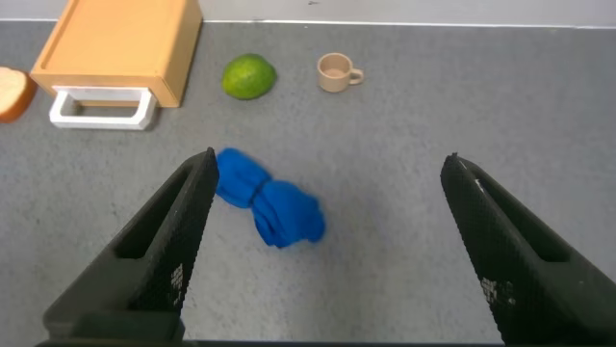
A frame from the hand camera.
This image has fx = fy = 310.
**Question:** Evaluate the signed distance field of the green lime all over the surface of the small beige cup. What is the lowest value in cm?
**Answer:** 7

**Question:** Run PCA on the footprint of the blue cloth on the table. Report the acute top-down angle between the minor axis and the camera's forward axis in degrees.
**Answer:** 34

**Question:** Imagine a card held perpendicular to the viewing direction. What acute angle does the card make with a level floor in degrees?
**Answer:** 25

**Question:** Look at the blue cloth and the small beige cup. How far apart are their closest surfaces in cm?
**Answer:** 18

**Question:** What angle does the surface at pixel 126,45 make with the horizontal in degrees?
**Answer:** 1

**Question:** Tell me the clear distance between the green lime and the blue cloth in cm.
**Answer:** 11

